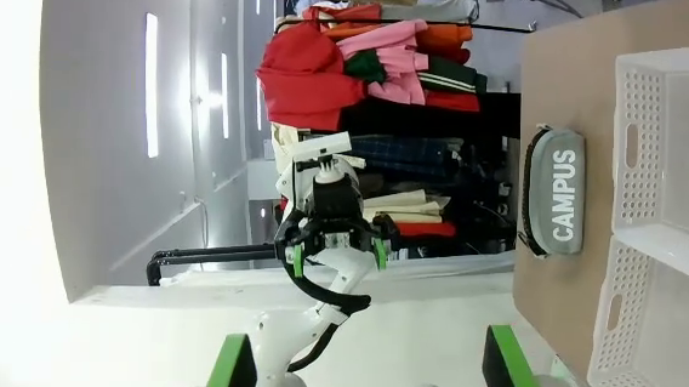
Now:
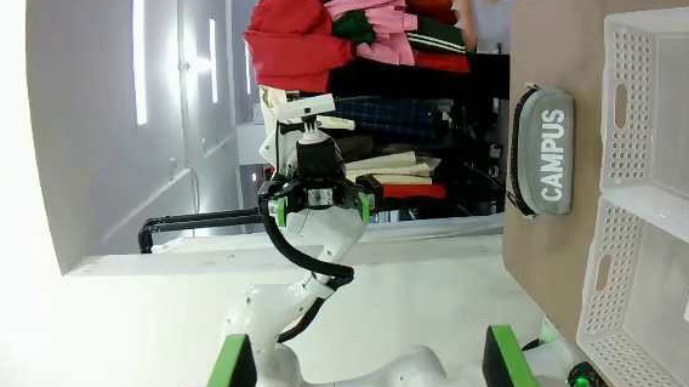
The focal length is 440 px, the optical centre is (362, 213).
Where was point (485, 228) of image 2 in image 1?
[495, 266]
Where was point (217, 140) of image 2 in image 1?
[227, 174]
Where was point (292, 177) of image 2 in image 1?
[310, 215]
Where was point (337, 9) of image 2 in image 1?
[349, 48]
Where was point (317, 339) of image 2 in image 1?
[326, 374]
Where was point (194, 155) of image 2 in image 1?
[204, 190]
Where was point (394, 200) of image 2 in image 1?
[404, 239]
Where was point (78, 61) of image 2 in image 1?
[91, 91]
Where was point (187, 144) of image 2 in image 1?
[197, 178]
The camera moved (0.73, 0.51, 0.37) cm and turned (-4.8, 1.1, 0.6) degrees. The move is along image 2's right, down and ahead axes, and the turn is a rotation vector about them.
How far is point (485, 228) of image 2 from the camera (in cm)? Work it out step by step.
Same point in image 1: (495, 266)
Lens distortion: small
With the camera's turn undone = (495, 266) rotated by (4.8, -1.1, -0.6) degrees = (485, 227)
Shift in y = 227 - 228 = -1 px, too small to triangulate
Estimated depth ~ 227.2 cm
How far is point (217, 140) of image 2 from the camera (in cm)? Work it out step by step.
Same point in image 1: (227, 174)
Lens distortion: small
With the camera's turn undone = (227, 174) rotated by (4.8, -1.1, -0.6) degrees = (216, 138)
Shift in y = 138 - 140 = -2 px, too small to triangulate
Estimated depth ~ 484.0 cm
